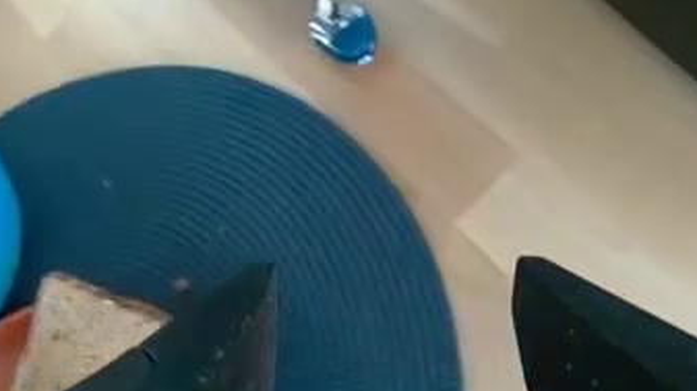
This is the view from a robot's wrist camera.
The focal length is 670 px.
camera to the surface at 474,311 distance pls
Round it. I'd estimate 0.30 metres.
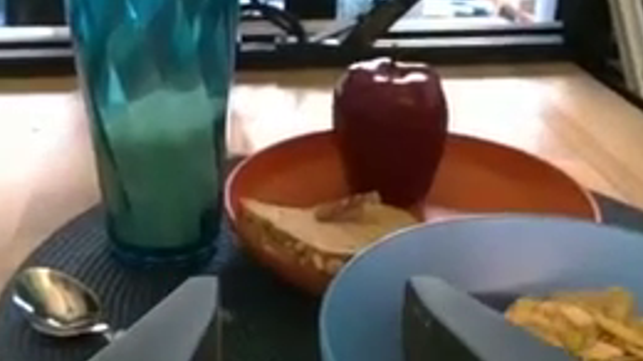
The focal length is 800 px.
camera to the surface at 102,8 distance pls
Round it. I'd estimate 0.36 metres.
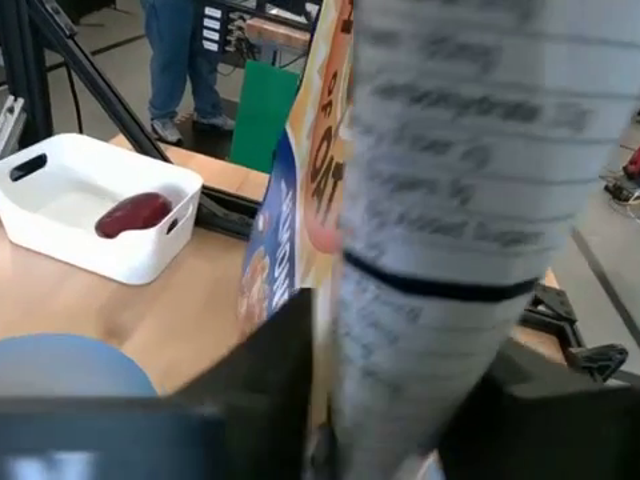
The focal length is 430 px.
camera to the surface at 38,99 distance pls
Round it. I'd estimate 0.52 metres.
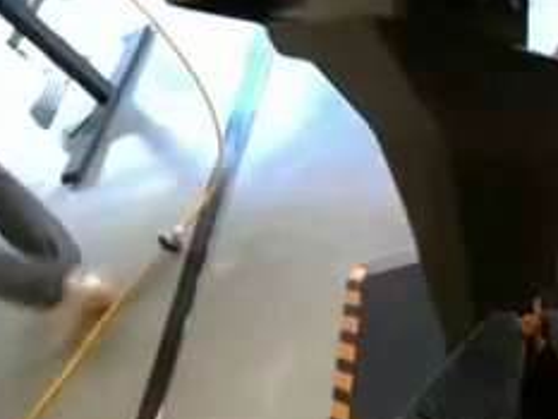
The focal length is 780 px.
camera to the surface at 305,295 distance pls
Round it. I'd estimate 1.73 metres.
